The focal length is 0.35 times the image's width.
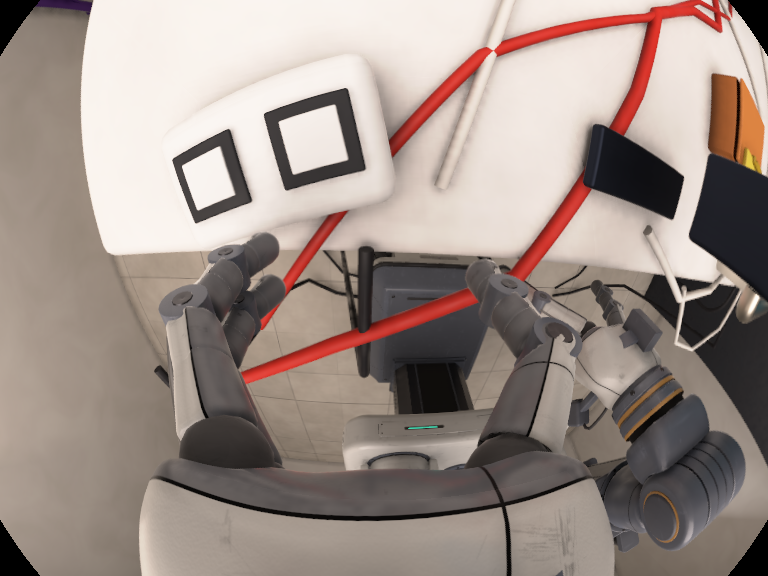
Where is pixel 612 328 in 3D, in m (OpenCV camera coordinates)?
(0.178, 0.032, 0.156)

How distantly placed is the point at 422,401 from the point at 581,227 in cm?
78.5

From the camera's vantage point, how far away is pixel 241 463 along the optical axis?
1.31 inches

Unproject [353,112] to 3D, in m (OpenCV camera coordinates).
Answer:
(-0.015, -0.086, 0.112)

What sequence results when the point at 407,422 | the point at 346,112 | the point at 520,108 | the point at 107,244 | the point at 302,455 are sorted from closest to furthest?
1. the point at 346,112
2. the point at 520,108
3. the point at 107,244
4. the point at 407,422
5. the point at 302,455

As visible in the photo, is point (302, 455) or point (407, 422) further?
point (302, 455)

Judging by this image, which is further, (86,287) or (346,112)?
(86,287)

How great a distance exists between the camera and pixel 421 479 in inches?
1.29

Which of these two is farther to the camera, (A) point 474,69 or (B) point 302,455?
(B) point 302,455

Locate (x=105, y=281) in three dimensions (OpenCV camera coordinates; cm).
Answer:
(-150.9, -3.5, 90.6)

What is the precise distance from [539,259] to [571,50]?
182 mm

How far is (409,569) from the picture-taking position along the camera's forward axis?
0.017m

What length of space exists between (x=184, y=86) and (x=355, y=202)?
16.9 cm

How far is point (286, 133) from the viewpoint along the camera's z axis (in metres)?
0.113

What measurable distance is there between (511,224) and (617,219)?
13.0cm

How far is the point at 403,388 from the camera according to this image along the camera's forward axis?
2.993ft

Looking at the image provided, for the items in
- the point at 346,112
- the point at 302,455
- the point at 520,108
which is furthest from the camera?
the point at 302,455

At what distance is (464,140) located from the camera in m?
0.154

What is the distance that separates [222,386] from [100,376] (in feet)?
5.681

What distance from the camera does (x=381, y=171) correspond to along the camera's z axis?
0.133m

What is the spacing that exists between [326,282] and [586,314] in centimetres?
146.9

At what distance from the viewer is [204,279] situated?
0.076m

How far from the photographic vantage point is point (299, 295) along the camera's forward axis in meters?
1.142
